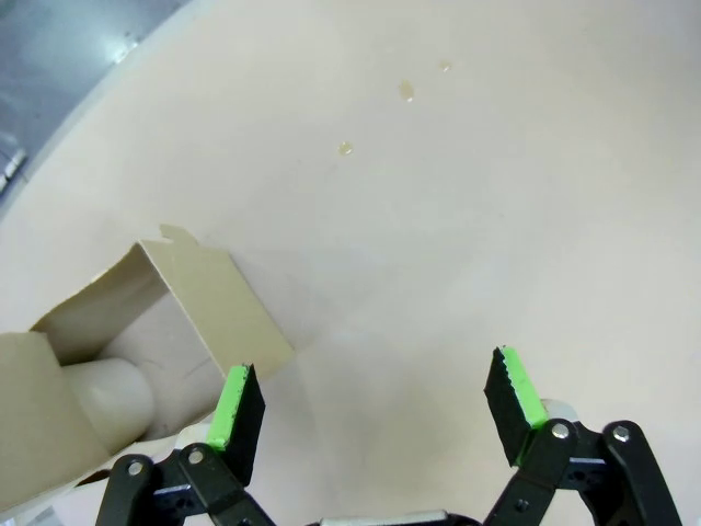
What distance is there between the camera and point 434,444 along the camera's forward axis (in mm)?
231

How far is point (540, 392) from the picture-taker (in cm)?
22.3

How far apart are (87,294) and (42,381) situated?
0.179 feet

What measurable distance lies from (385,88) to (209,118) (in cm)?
12.8

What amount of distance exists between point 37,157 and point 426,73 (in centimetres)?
186.8

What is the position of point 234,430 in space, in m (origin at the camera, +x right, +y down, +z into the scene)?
(-0.033, 0.046, 0.103)

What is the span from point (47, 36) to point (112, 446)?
237.8 cm

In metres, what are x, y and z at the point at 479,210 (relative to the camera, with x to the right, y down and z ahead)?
(0.079, -0.036, 0.235)

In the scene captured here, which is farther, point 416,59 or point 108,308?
point 416,59

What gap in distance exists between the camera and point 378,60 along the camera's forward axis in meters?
0.25

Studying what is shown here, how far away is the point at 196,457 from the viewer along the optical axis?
0.09 metres

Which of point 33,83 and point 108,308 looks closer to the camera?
point 108,308

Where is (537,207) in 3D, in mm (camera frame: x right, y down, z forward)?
(118, -38, 230)

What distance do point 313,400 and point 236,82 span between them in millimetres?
230

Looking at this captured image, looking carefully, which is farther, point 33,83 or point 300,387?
point 33,83

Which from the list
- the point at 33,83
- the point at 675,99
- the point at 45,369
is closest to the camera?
the point at 45,369

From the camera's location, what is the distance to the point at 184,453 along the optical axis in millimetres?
89

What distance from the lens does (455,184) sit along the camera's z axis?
9.36 inches

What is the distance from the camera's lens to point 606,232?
8.73 inches

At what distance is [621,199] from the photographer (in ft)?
0.72

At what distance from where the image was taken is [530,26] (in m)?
0.23

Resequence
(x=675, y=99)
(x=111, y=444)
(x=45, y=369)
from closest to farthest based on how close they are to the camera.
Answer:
(x=45, y=369) < (x=111, y=444) < (x=675, y=99)

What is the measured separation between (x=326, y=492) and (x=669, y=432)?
254 millimetres
